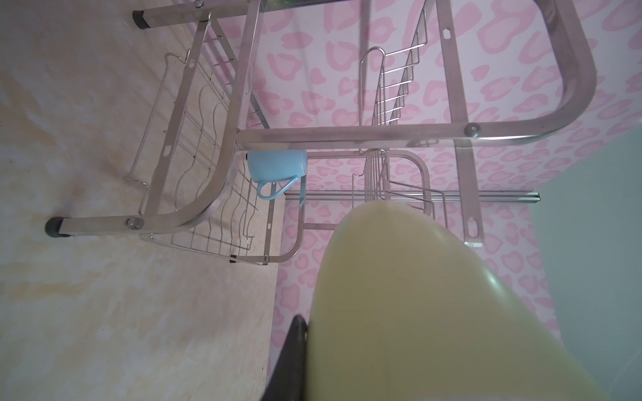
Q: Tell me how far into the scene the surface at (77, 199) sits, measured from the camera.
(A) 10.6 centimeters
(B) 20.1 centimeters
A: (B)
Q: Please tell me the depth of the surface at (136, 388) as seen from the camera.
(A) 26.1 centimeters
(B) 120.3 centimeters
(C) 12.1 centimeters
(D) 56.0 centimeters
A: (A)
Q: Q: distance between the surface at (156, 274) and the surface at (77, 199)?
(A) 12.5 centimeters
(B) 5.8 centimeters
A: (A)
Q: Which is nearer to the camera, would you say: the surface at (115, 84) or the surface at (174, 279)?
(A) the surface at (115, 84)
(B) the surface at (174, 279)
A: (A)
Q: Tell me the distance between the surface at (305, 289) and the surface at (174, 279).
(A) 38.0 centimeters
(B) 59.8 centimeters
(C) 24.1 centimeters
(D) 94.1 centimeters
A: (B)
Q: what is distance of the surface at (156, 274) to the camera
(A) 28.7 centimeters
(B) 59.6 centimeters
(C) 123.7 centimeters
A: (A)
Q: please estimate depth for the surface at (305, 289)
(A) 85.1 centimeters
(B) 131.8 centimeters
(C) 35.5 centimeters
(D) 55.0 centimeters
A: (A)
